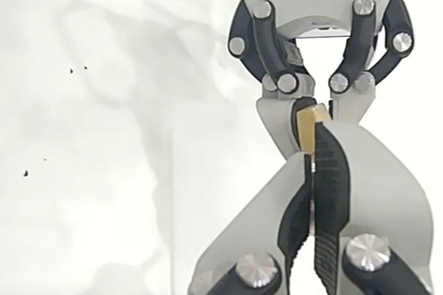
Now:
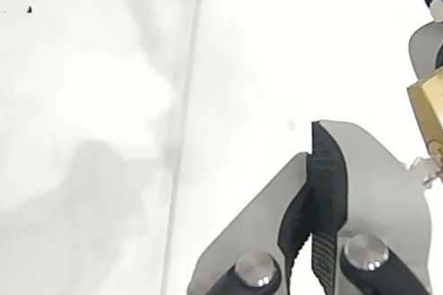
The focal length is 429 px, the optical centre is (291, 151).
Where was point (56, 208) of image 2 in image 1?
out of view
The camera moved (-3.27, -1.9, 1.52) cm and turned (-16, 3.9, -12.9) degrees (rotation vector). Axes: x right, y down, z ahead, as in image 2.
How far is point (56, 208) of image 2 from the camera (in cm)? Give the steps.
In image 1: out of view, so can't triangulate
Estimated depth ≈ 22.1 cm
